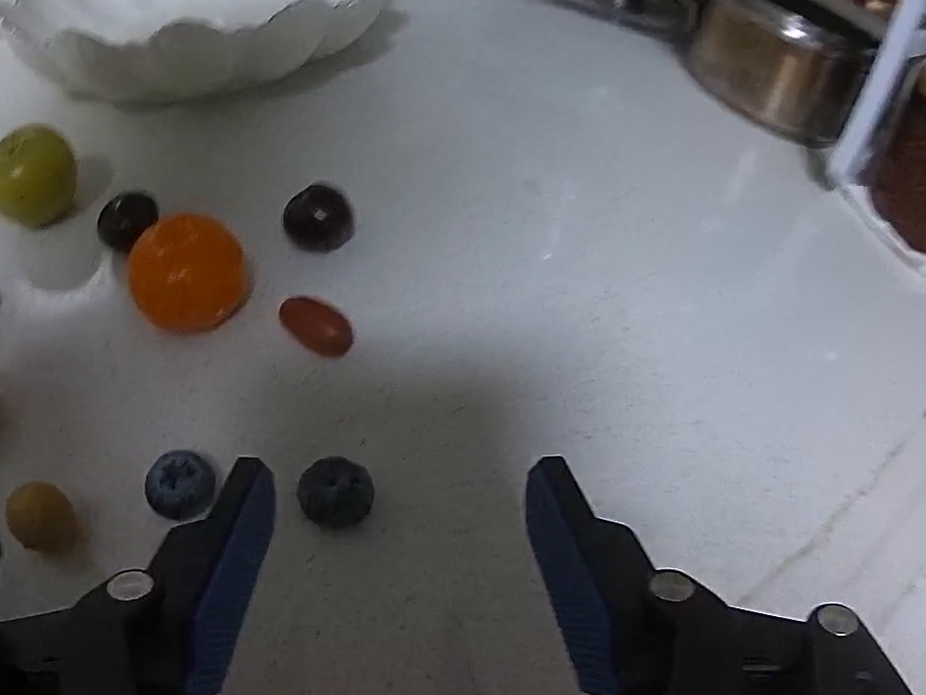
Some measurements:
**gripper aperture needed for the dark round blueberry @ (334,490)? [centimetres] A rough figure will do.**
2

